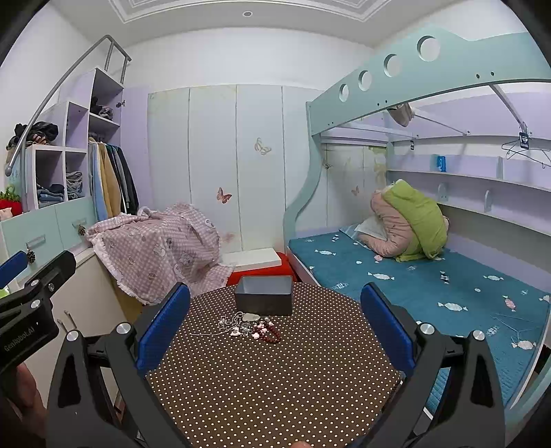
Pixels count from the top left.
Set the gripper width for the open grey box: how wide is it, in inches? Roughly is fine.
about 6 inches
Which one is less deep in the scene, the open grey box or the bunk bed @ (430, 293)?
the open grey box
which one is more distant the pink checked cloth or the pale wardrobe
the pale wardrobe
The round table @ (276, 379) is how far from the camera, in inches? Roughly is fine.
about 12 inches
